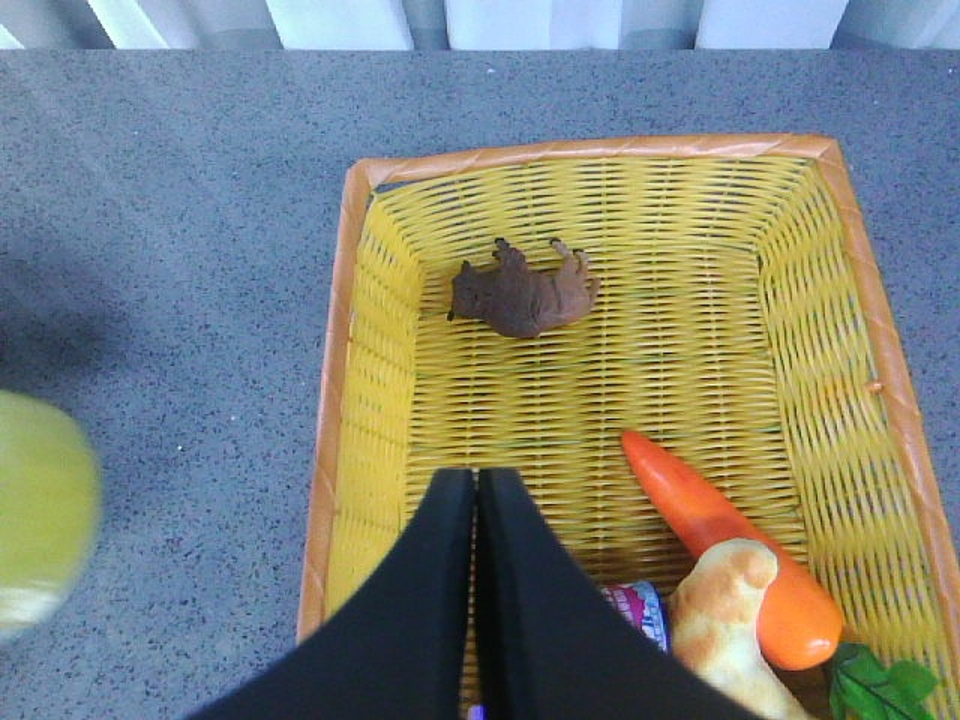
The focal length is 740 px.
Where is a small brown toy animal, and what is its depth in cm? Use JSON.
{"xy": [522, 293], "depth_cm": 43.5}
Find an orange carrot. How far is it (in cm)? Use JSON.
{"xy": [794, 615], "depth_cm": 34.0}
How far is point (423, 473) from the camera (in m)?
0.42
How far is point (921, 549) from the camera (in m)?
0.33
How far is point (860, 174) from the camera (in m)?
0.50
